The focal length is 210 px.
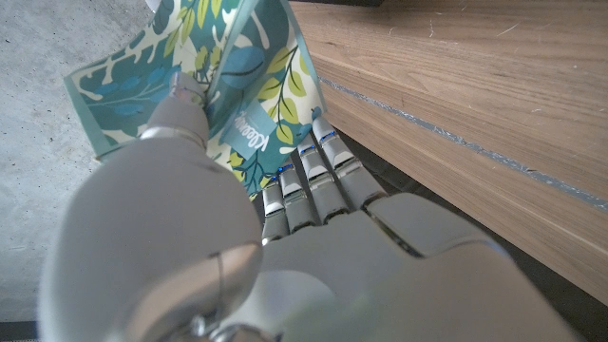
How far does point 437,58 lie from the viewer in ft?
0.85

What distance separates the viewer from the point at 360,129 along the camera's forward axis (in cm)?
64.1

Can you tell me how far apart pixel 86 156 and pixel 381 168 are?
3.552ft

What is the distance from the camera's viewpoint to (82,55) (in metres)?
0.68

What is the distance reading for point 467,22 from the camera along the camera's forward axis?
20.6cm

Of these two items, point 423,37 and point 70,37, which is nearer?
point 423,37

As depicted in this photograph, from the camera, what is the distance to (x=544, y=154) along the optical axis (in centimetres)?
24.6

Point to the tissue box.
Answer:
(241, 90)

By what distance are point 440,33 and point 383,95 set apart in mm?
177

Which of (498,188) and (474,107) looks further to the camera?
(498,188)

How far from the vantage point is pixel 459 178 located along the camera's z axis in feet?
1.38

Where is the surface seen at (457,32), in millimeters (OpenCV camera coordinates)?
(164, -136, 221)

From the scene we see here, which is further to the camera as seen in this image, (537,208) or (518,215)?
(518,215)

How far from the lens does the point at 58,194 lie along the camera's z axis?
32.34 inches

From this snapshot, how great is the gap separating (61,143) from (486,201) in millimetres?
1262

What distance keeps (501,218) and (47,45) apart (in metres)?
1.23

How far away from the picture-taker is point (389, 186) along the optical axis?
0.64 metres

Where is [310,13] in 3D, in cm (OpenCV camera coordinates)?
(2.1, -28.1, 40.1)
